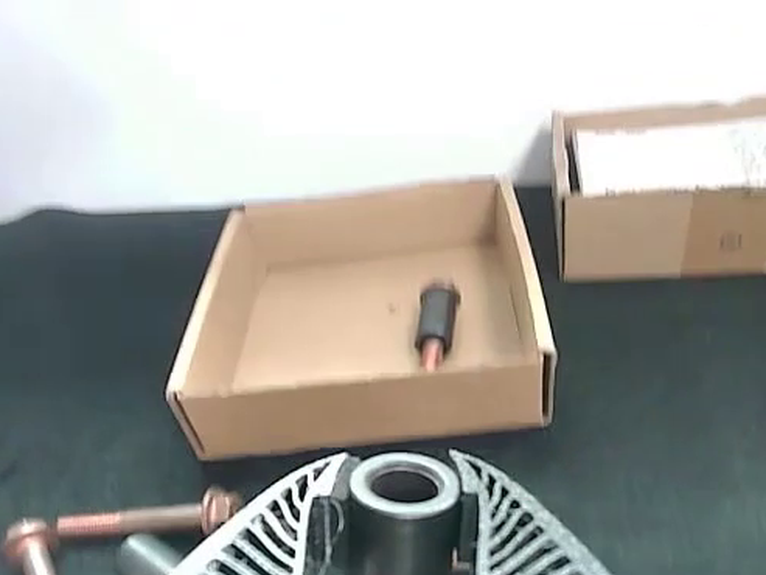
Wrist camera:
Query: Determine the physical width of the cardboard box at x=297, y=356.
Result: About 15.5 centimeters.
